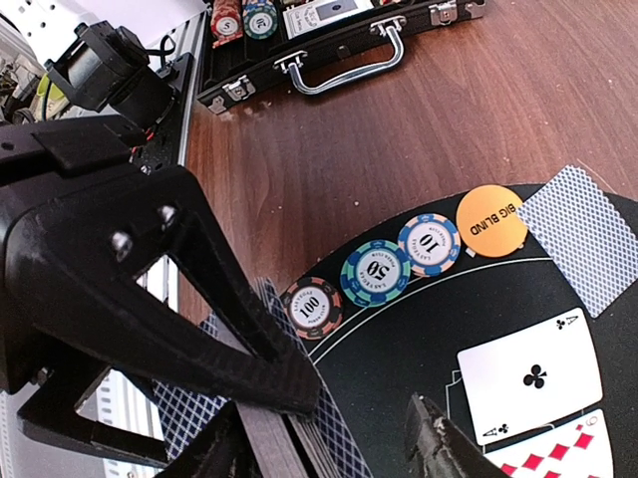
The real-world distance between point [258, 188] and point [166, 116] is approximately 7 inches.
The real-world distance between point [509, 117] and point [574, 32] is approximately 6 inches.
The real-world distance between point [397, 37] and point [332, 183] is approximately 6 inches.
